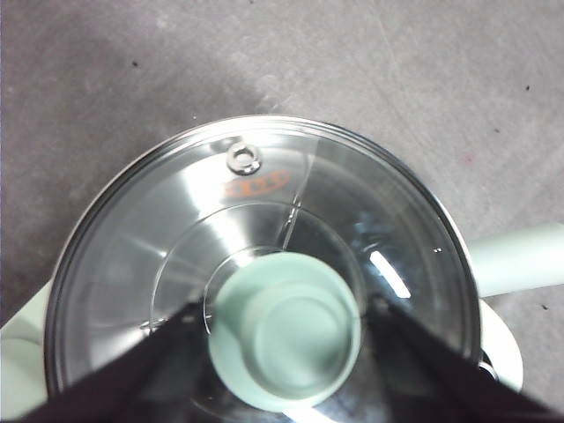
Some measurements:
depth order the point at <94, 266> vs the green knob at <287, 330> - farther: the point at <94, 266>
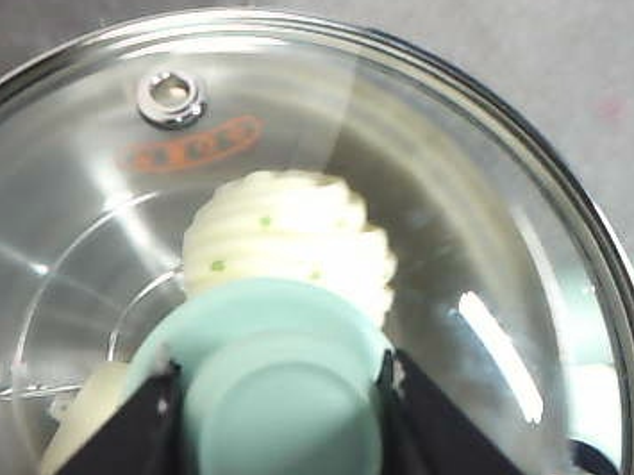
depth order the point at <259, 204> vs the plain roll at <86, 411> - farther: the plain roll at <86, 411>
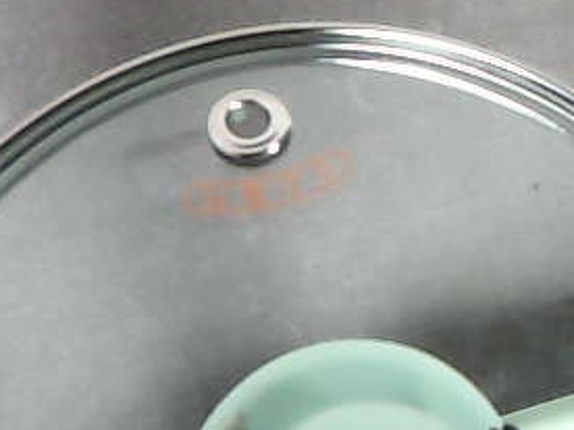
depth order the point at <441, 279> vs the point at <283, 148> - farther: the point at <441, 279>
